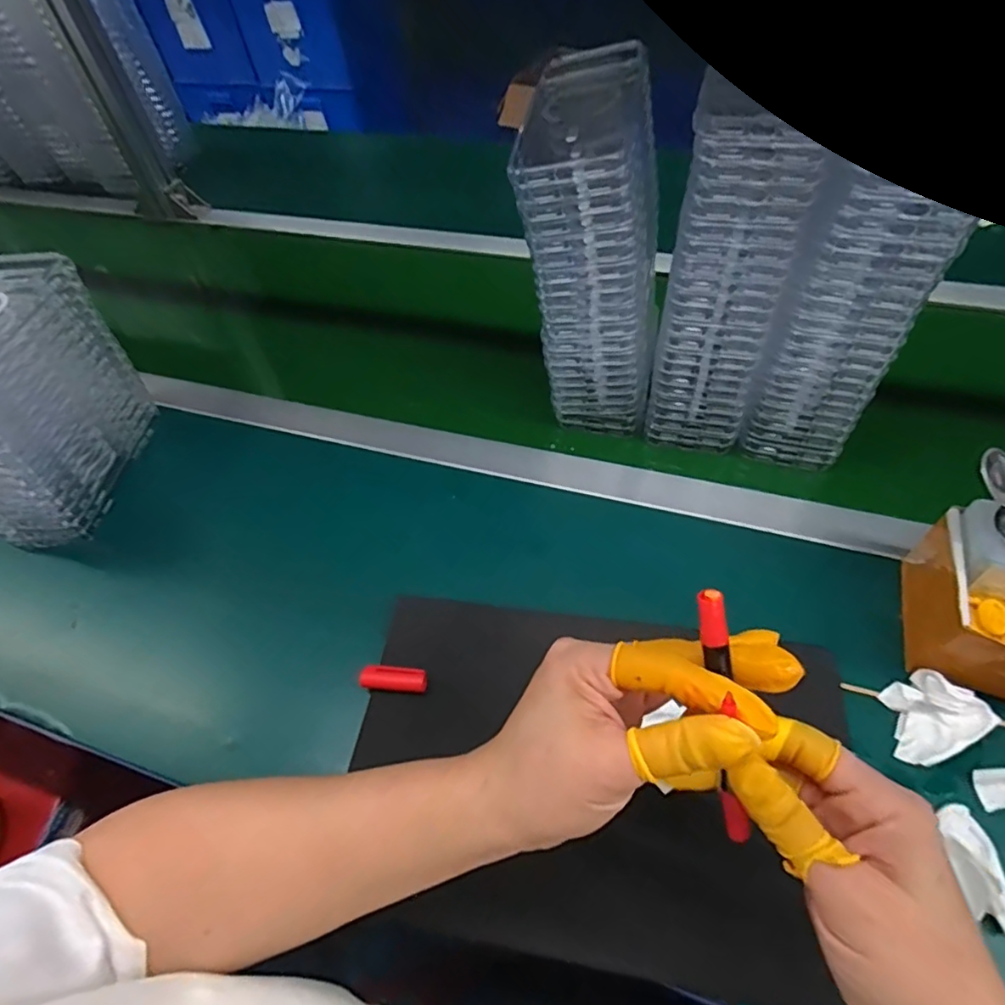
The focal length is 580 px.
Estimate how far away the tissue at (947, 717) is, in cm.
35.6
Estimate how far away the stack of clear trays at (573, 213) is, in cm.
47.7
